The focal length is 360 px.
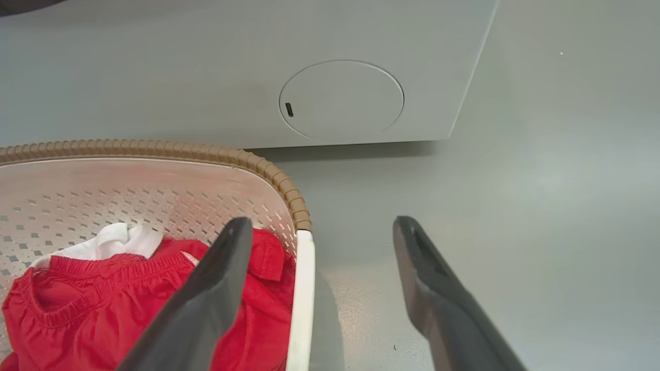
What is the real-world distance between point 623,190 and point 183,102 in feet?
1.428

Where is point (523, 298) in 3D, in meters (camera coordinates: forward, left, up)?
(0.309, -0.174, -0.101)

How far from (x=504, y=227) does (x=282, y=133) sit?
237 mm

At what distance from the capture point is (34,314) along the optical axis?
278mm

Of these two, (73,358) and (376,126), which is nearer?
(73,358)

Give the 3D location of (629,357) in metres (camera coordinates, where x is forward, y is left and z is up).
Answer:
(0.275, -0.251, -0.143)

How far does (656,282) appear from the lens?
0.303m

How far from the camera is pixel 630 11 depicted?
0.490 meters

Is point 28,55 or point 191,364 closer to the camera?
point 191,364

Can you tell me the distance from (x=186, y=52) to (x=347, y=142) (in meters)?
0.167

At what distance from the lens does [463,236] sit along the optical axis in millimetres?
345

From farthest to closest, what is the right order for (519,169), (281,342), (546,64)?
(546,64) → (519,169) → (281,342)

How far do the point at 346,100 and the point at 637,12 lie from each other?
0.465 metres

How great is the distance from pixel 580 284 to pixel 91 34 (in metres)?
0.448

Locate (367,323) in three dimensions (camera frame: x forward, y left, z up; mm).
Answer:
(309, -34, -123)

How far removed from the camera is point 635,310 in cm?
29.3

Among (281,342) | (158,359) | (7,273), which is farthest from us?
(7,273)

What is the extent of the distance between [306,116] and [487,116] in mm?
218

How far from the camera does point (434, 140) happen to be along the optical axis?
1.332ft

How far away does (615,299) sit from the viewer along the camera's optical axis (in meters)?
0.300

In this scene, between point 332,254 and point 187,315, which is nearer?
point 187,315

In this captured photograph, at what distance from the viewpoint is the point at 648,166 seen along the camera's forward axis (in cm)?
36.4

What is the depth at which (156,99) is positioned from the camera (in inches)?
12.76
